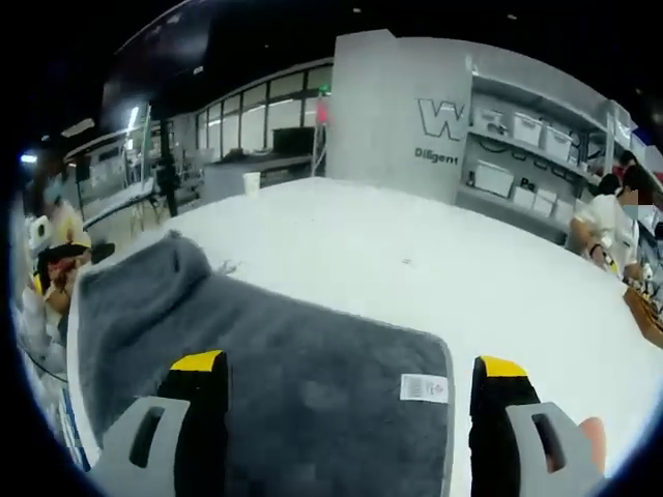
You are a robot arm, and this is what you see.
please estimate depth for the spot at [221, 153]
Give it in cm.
462.3 cm

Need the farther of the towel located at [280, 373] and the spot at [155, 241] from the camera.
the spot at [155, 241]

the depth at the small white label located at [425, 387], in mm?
177 mm

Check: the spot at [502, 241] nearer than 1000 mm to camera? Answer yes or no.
yes

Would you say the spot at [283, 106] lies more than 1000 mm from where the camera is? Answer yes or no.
yes

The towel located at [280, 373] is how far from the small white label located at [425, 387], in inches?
5.6 in

